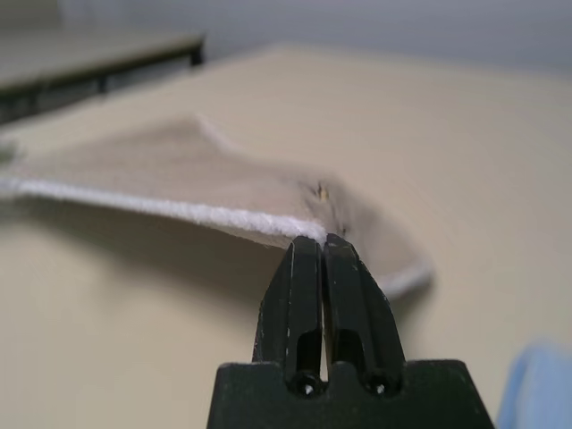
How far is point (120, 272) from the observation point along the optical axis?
0.32 metres

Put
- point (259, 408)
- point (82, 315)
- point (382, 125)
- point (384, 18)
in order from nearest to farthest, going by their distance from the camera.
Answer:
1. point (259, 408)
2. point (82, 315)
3. point (382, 125)
4. point (384, 18)

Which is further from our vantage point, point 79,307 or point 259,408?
point 79,307

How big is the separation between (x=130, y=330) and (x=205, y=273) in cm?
7.5

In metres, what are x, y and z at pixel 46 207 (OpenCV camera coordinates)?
(-0.273, -0.010, 0.404)

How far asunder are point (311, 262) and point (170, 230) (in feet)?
0.93

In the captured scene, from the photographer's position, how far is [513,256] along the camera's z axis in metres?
0.32

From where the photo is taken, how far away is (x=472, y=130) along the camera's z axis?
554 mm

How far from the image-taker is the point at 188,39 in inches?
52.32

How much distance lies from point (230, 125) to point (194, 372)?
457 millimetres

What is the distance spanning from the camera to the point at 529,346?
242mm

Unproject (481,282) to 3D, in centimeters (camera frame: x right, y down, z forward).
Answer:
(16.4, 5.5, 29.1)

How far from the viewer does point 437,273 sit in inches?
11.87

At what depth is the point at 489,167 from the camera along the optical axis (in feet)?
1.49

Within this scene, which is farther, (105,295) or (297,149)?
(297,149)

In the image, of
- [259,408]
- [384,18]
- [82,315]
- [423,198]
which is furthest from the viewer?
[384,18]

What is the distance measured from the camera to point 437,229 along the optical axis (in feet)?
1.16

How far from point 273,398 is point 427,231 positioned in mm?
324

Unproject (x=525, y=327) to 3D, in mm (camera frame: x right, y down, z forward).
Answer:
(175, 81, 255)

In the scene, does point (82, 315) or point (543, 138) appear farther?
point (543, 138)

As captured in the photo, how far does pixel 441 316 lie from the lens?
0.27 metres

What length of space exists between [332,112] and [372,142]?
0.15 meters

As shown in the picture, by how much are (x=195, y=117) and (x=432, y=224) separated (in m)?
0.47
